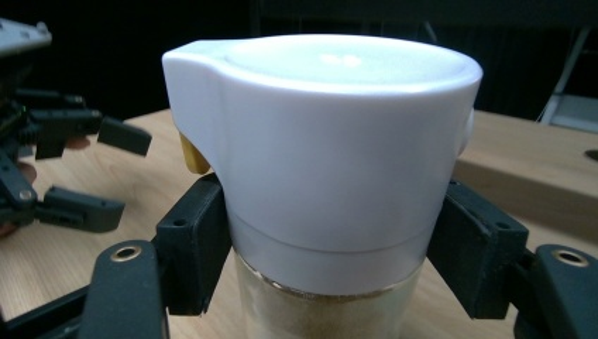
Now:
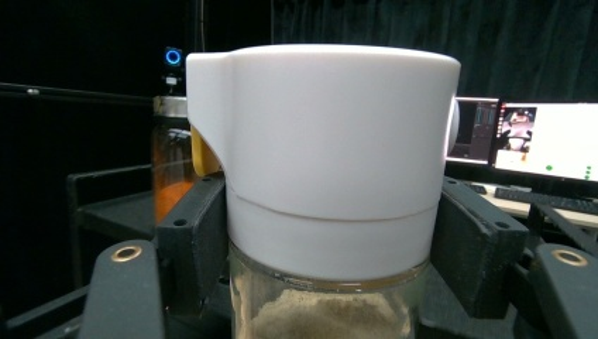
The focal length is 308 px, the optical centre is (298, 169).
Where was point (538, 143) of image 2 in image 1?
out of view
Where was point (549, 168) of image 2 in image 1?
out of view
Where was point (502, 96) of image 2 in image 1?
out of view
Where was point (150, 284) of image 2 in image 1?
on the gripper
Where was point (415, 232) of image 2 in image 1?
moved
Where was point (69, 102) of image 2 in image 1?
out of view
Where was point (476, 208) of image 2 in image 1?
on the gripper
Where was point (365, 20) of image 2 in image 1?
out of view
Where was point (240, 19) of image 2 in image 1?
out of view
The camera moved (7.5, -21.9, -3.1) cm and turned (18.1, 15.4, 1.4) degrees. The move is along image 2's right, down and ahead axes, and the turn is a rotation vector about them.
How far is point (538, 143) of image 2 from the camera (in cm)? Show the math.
In image 1: out of view, so can't triangulate
Depth by eye: about 145.3 cm
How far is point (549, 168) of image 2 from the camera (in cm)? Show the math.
In image 1: out of view, so can't triangulate
Depth by eye: about 143.9 cm
